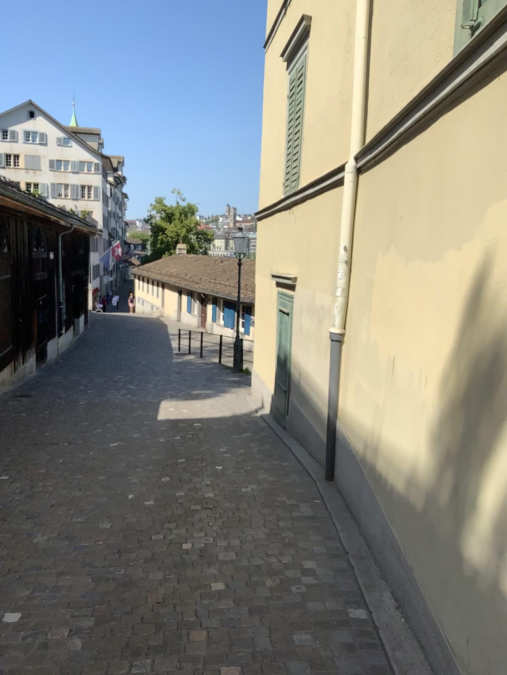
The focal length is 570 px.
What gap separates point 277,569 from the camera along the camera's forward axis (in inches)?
131

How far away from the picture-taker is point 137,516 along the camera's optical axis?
4.30 m

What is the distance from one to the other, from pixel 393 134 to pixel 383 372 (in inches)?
56.2

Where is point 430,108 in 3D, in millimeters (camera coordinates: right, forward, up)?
(850, 2738, 1101)

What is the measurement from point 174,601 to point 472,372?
198cm

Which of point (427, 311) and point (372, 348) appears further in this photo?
point (372, 348)

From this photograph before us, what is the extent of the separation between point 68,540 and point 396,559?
220 centimetres

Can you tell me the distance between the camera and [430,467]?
247cm

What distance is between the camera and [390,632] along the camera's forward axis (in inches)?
102

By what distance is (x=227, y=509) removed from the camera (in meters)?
4.47

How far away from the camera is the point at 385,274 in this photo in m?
3.52

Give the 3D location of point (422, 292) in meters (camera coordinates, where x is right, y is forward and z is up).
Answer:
(0.81, 2.74, 0.21)

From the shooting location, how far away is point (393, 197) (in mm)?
3393

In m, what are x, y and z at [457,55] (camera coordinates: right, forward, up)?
(0.84, 2.34, 1.16)

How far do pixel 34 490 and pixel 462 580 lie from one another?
13.1ft

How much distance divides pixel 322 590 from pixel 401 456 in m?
0.85

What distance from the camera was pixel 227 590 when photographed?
3.07 metres

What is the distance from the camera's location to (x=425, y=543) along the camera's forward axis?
248cm

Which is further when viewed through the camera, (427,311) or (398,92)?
(398,92)

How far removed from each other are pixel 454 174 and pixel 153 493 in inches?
145
